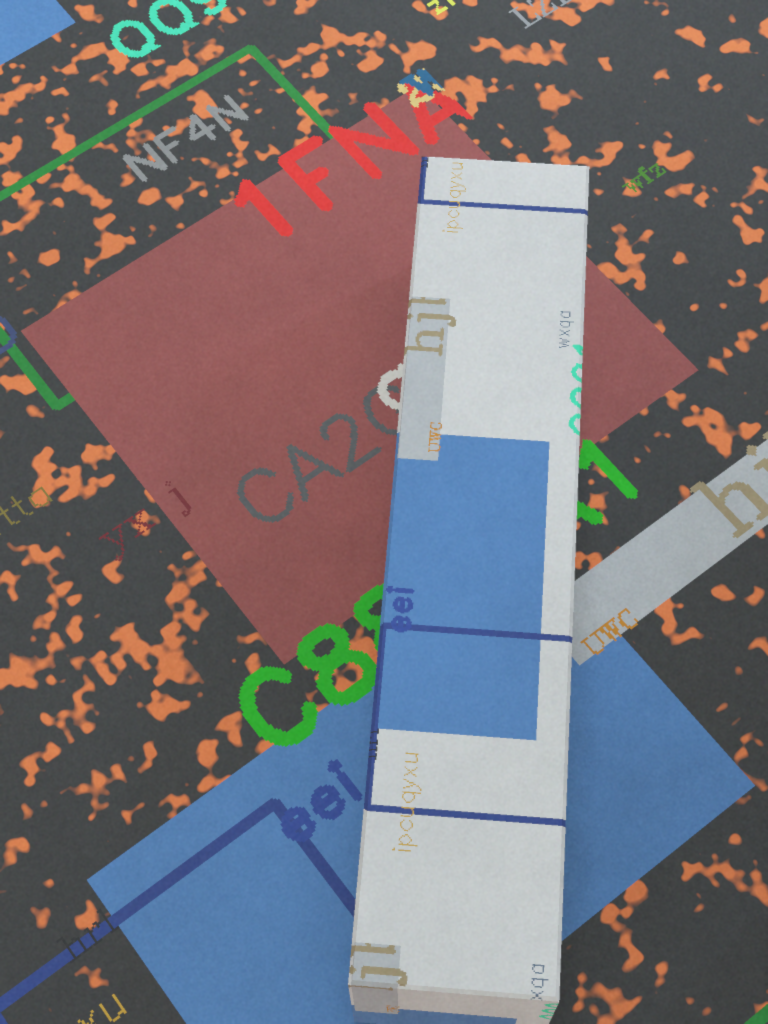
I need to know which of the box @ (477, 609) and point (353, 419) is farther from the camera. point (353, 419)
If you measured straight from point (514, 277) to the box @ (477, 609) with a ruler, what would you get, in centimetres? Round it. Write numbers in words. nine centimetres
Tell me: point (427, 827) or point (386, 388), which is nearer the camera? point (427, 827)
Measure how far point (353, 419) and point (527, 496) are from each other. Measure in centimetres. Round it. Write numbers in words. eight centimetres
